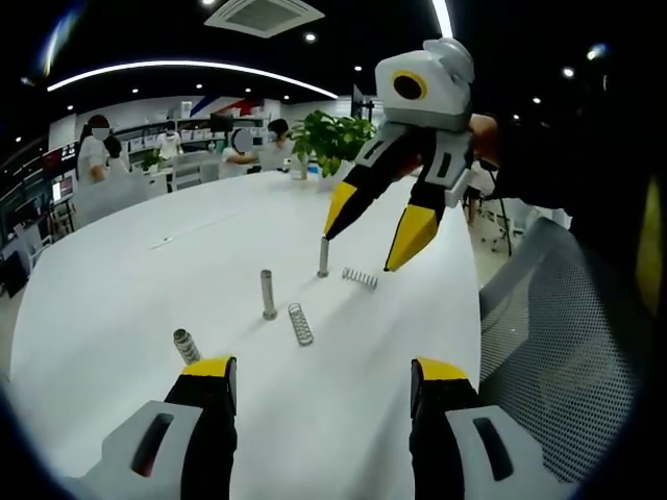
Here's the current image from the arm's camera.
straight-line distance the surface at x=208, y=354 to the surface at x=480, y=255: 296.4 centimeters.
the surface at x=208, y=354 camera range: 18.0 centimeters.
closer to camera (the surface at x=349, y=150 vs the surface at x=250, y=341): The surface at x=250, y=341.
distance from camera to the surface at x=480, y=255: 231.1 centimeters.
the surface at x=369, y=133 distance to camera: 72.7 centimeters.
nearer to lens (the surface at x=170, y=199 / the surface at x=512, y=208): The surface at x=170, y=199.
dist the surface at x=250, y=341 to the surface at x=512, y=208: 344.5 centimeters.
